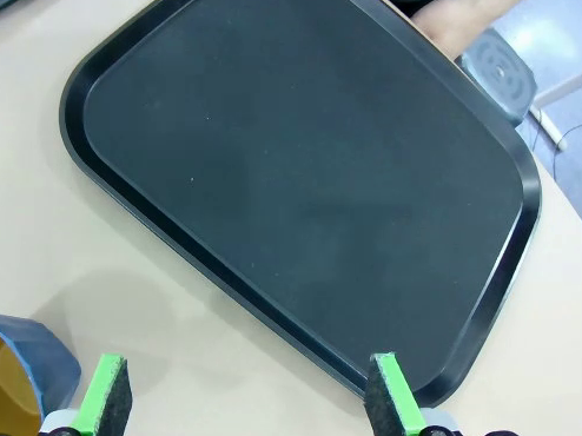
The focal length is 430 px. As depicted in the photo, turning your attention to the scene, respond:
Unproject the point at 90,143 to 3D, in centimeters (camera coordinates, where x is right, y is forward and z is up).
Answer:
(-12.6, 24.6, 4.9)

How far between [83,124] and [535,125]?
6.070 ft

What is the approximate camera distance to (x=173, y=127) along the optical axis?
10.45 inches

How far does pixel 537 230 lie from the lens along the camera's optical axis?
14.00 inches

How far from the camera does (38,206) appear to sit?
0.763 feet

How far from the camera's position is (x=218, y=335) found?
0.828ft

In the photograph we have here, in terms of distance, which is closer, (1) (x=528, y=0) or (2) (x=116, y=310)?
(2) (x=116, y=310)

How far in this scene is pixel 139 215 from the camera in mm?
236

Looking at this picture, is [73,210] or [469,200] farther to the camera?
[469,200]

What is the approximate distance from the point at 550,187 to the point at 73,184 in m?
0.42

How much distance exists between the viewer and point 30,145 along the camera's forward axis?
0.24 metres

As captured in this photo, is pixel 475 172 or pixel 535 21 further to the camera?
pixel 535 21

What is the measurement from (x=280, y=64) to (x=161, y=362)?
0.723 ft

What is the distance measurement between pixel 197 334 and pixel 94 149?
0.436 ft

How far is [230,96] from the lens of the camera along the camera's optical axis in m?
0.28

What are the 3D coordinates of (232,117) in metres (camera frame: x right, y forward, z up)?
(-0.039, 0.279, 0.068)

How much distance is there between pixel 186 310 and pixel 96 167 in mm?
104

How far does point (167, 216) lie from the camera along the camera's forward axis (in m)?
0.25

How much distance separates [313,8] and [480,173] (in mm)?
193

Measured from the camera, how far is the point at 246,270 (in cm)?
26.2

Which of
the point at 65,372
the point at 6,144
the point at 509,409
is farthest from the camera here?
the point at 509,409

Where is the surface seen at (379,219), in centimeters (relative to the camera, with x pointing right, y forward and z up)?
(6.3, 29.8, -0.1)

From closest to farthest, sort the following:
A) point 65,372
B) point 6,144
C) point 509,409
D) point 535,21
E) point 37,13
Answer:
point 65,372, point 6,144, point 37,13, point 509,409, point 535,21
